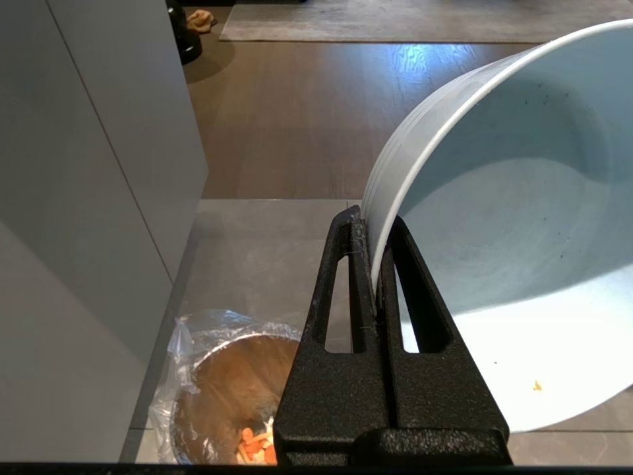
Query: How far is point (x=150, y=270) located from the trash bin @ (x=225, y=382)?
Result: About 268 millimeters.
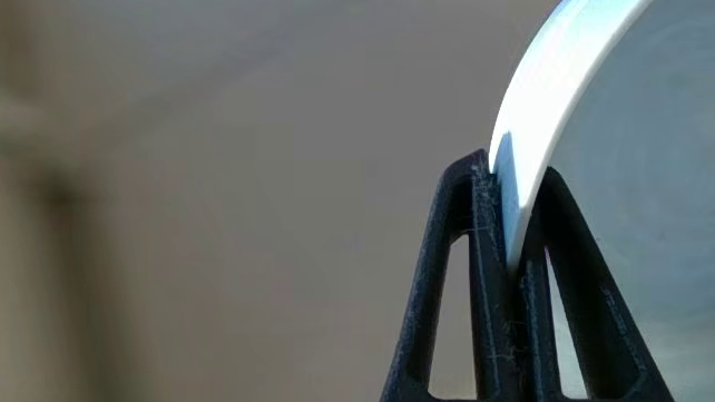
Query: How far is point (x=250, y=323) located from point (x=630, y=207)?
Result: About 239 millimeters.
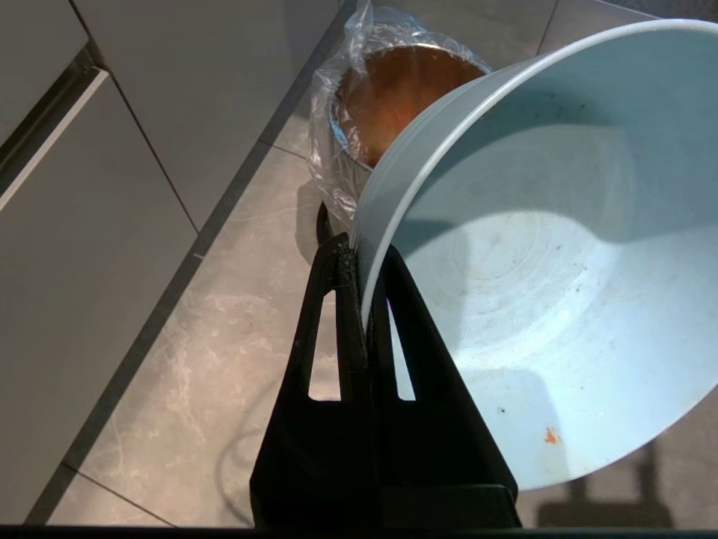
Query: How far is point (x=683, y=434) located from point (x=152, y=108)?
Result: About 828 millimeters.
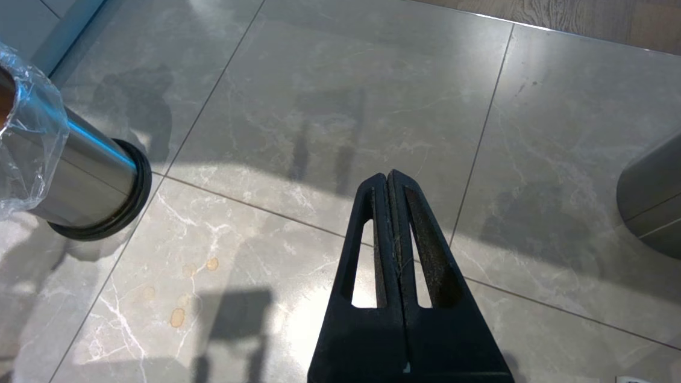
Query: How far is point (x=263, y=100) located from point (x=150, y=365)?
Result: About 569 millimeters.
